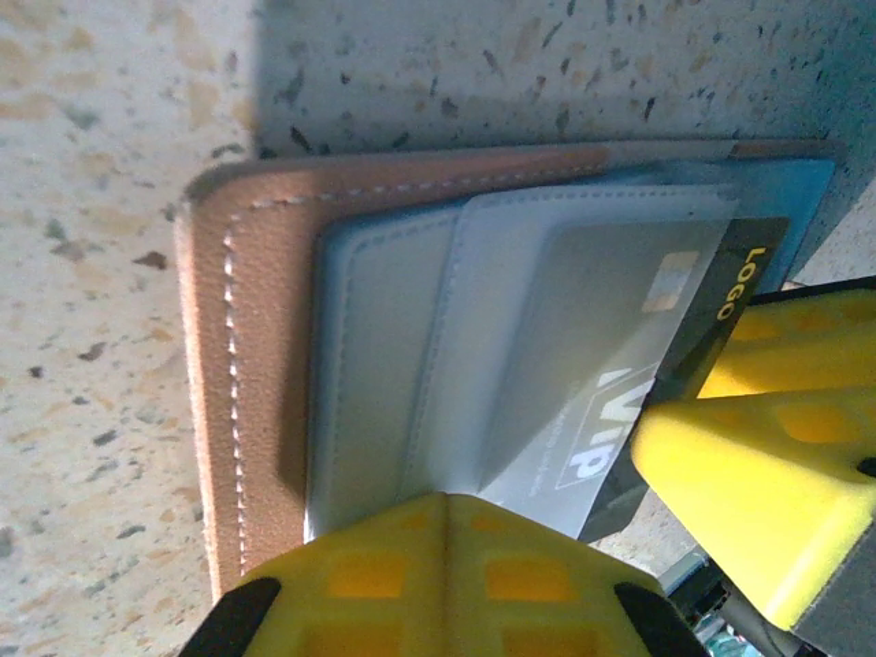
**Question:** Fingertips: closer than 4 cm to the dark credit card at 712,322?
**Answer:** no

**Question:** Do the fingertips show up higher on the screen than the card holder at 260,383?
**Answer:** no

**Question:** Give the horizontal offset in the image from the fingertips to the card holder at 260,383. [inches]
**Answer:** left by 0.9 in

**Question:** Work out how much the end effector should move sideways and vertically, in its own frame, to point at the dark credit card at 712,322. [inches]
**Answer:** right by 2.2 in, up by 0.9 in

